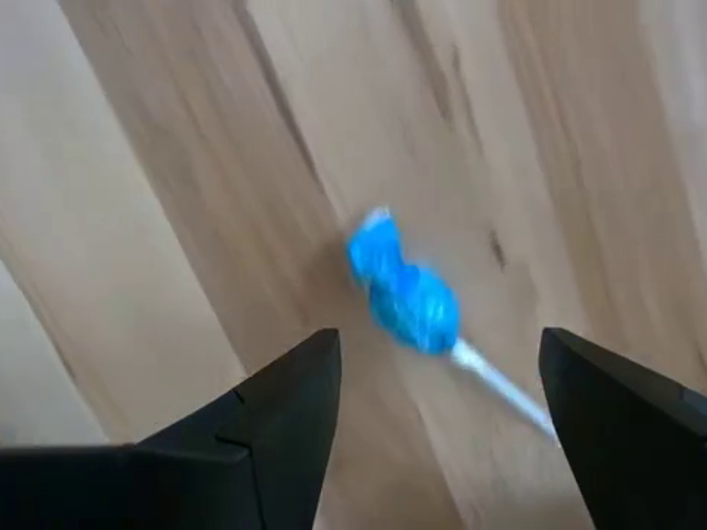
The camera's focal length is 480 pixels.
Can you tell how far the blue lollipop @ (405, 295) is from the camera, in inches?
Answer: 4.6
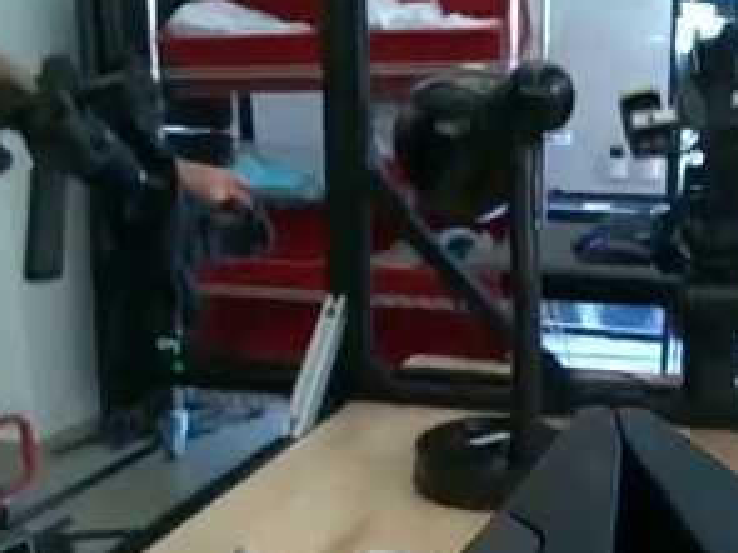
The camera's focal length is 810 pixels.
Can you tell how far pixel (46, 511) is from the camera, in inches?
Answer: 102.6
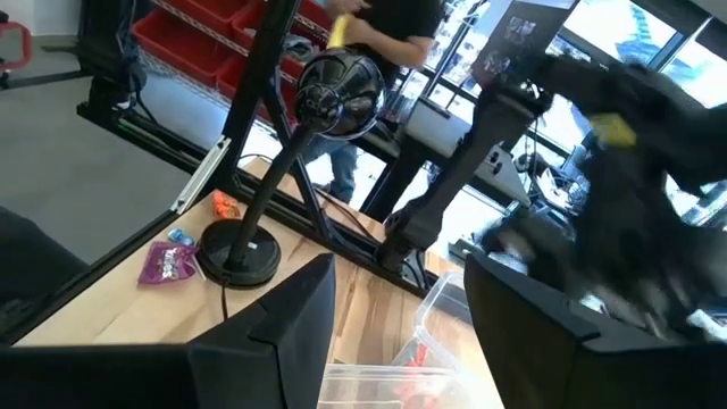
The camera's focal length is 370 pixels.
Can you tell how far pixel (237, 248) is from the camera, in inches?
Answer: 20.3
